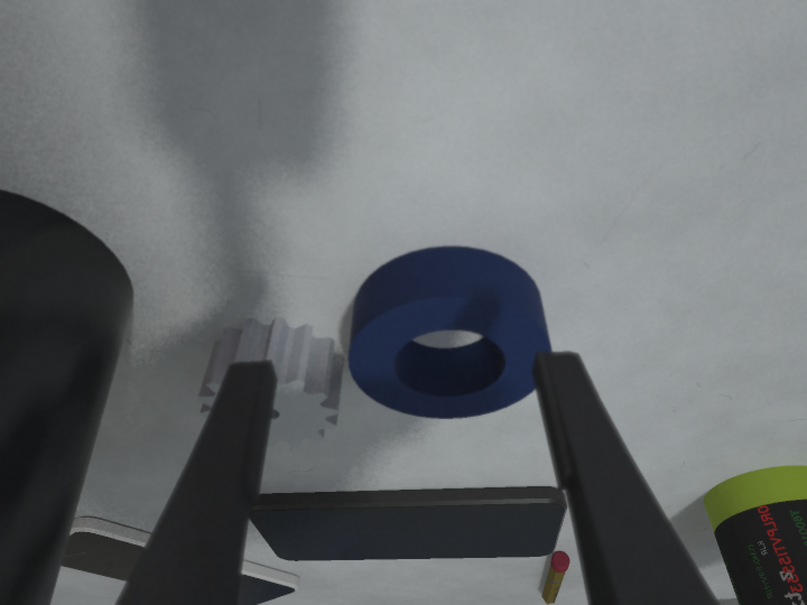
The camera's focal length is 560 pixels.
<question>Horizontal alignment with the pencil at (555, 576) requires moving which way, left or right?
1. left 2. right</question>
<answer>2</answer>
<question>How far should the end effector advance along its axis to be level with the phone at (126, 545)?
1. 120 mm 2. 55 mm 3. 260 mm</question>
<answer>2</answer>
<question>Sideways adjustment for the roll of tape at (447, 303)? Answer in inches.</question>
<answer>0.5 in right.</answer>
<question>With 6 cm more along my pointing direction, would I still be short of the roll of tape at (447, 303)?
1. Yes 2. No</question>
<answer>2</answer>
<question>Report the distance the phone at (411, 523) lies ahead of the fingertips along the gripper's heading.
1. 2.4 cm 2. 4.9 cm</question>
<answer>2</answer>
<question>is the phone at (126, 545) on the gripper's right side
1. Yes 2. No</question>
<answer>2</answer>
